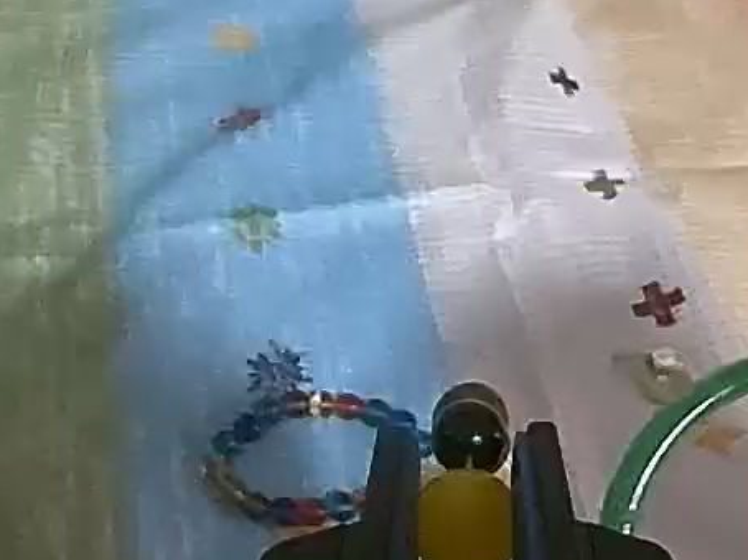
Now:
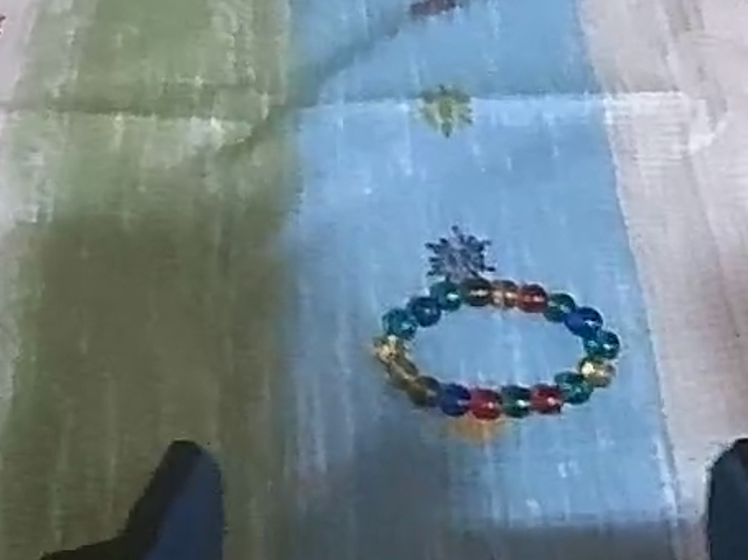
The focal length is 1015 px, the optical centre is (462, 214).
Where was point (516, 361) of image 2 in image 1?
[337, 468]
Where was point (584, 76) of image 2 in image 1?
[388, 178]
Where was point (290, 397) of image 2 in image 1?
[129, 524]
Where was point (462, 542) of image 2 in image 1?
out of view
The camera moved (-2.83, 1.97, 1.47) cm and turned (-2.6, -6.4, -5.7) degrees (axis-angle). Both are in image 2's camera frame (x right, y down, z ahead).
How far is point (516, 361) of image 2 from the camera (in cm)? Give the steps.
In image 1: (337, 468)
Lens distortion: too large to triangulate
Estimated depth ≈ 31.2 cm
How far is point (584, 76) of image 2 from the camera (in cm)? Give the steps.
In image 1: (388, 178)
Lens distortion: small
Corrected for the turn = (388, 178) rotated by (2.6, 6.4, 5.7) degrees = (508, 130)
Shift in x = 508 - 584 = -76 px
Pixels from centre = 508 - 462 = 46 px
Depth = (focal length × move right - pixels from centre × move ahead) / shift = (1015 × (-2.83) - 46 × 1.47) / (-76) = (-2872.45 - 67.62) / (-76) = -2940.07 / (-76) = 38.7 cm
